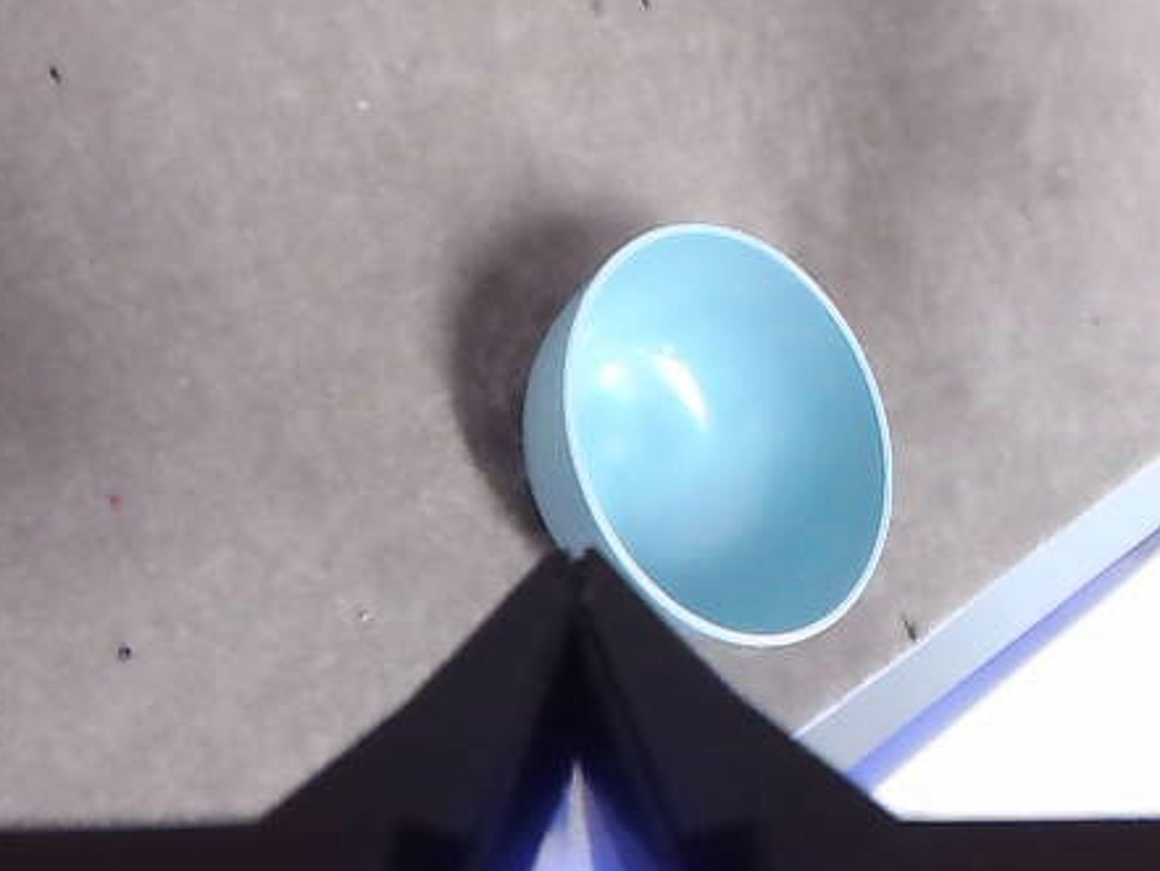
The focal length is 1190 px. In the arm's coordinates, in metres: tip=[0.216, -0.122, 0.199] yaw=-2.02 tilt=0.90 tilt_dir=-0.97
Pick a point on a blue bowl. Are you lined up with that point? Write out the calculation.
Blue bowl: pixel (724, 430)
Going straight down, the gripper lands at: (129, 751)
Error right in the picture ≈ 0.171 m
Error up in the picture ≈ 0.102 m
Picture right, in the arm's axes = (cos(yaw), sin(yaw)) = (cos(-2.02), sin(-2.02)) = (-0.434, -0.901)
Picture up, in the arm's axes = (-sin(yaw), cos(yaw)) = (0.901, -0.434)
Move = error right × picture right + error up × picture up = 0.171 × (-0.434, -0.901) + 0.102 × (0.901, -0.434) = (0.018, -0.198) m
Goal = tip + move = (0.216, -0.122) + (0.018, -0.198) = (0.234, -0.320) m
Distance to move = √(0.018² + (-0.198)²) = 0.199 m
Lined up (within 0.02 m)? 0.199 ≥ 0.02, so no
